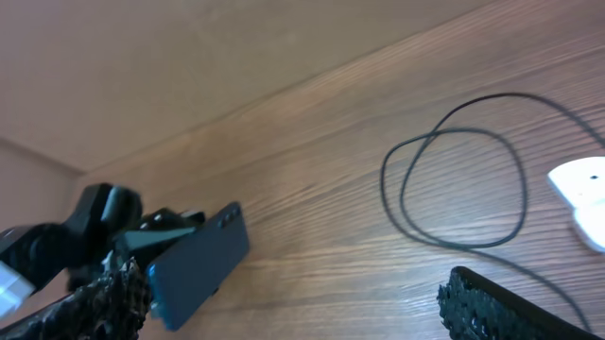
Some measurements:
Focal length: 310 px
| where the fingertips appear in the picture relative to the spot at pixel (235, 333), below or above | above |
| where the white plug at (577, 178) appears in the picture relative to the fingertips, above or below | above |
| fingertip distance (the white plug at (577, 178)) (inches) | 16.9 |
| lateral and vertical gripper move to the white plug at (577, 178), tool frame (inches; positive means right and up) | (13.0, -3.5) |
